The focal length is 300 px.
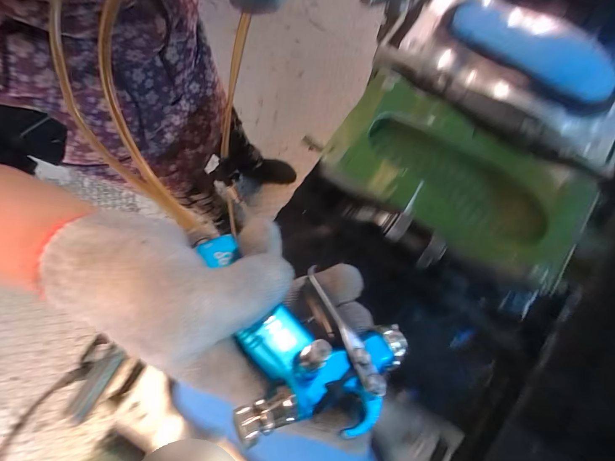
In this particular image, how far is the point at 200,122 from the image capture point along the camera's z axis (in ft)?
2.178

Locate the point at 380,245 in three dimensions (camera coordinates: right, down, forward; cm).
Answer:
(10.2, 2.2, 41.9)

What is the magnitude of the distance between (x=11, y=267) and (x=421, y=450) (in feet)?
1.269

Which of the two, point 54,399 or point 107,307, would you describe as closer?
point 107,307

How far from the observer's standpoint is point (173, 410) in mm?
330

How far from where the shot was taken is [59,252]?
0.139 m

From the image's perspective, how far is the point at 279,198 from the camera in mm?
1268

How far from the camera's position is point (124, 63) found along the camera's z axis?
0.422 meters

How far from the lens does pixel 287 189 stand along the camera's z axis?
1.276 meters

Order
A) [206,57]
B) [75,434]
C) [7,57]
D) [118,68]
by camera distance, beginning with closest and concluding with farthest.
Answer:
[7,57]
[118,68]
[206,57]
[75,434]

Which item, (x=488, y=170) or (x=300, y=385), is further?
(x=488, y=170)

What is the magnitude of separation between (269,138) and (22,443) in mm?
1526

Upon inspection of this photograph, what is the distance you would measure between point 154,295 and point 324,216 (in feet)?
1.345

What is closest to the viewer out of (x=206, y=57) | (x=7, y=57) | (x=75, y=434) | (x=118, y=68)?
(x=7, y=57)

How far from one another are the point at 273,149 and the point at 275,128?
0.112m

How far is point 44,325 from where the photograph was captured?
1.175 meters

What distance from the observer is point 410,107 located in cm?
45.0

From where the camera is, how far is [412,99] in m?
0.449

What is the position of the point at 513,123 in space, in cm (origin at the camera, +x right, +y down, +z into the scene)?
(32.1, -16.6, 46.3)

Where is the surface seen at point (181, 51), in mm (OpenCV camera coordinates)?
(-203, -288, 477)

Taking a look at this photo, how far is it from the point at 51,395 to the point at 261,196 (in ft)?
3.594

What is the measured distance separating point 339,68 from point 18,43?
147.4 cm

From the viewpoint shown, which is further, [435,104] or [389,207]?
[435,104]
